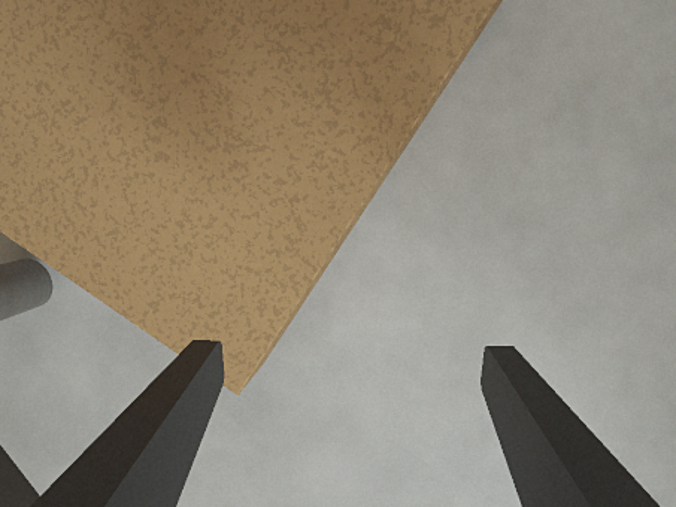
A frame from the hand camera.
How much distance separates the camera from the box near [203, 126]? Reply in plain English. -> 20.3cm from the camera.
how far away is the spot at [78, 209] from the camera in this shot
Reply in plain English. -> Somewhere near 22.1cm.
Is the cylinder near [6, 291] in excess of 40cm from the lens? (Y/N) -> N
